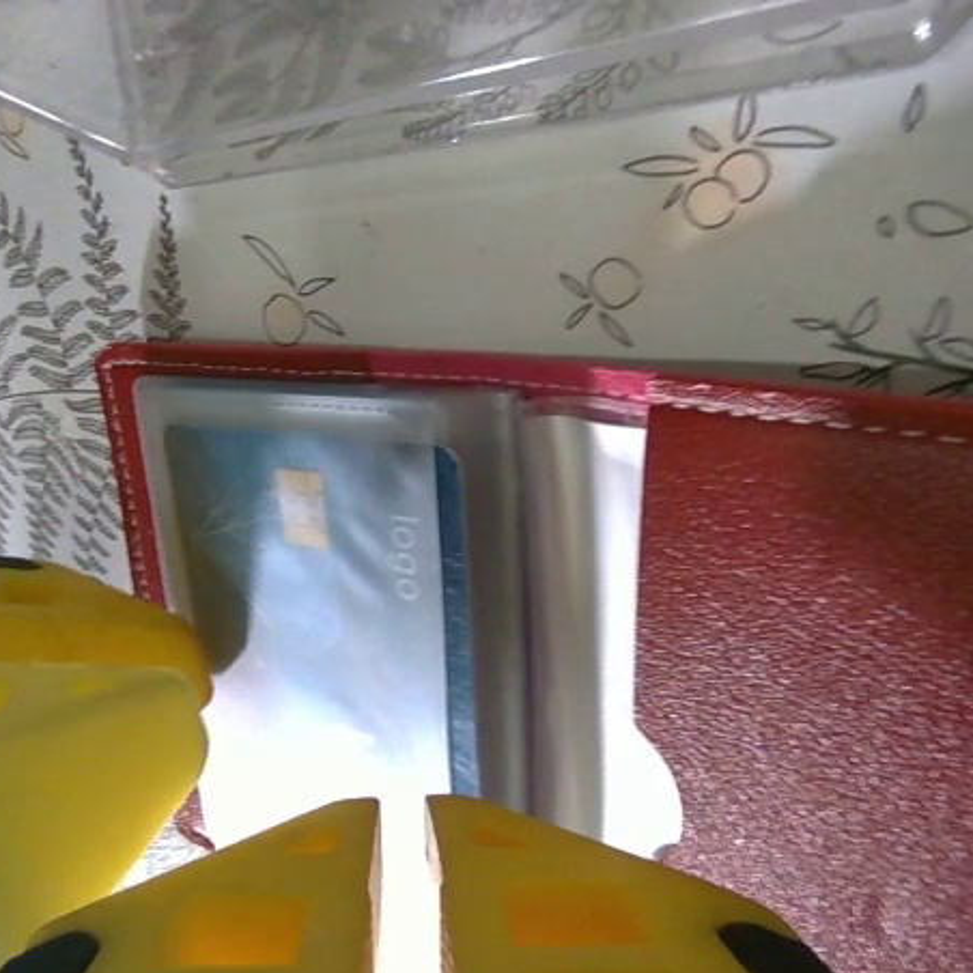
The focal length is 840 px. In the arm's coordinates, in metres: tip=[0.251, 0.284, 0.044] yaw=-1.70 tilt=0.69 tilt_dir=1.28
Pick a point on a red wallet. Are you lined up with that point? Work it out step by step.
Red wallet: pixel (857, 597)
Going straight down, the gripper lands at: (509, 743)
Error right in the image ≈ 0.036 m
Error up in the image ≈ 0.028 m
Image right, in the arm's axes = (cos(yaw), sin(yaw)) = (cos(-1.70), sin(-1.70)) = (-0.129, -0.992)
Image up, in the arm's axes = (-sin(yaw), cos(yaw)) = (0.992, -0.129)
Move = error right * image right + error up * image up = 0.036 * (-0.129, -0.992) + 0.028 * (0.992, -0.129) = (0.023, -0.039) m
Goal = tip + move = (0.251, 0.284) + (0.023, -0.039) = (0.274, 0.245) m
Length of the move = sqrt(0.023^2 + (-0.039)^2) = 0.045 m
Lined up (within 0.02 m)? 0.045 >= 0.02, so no
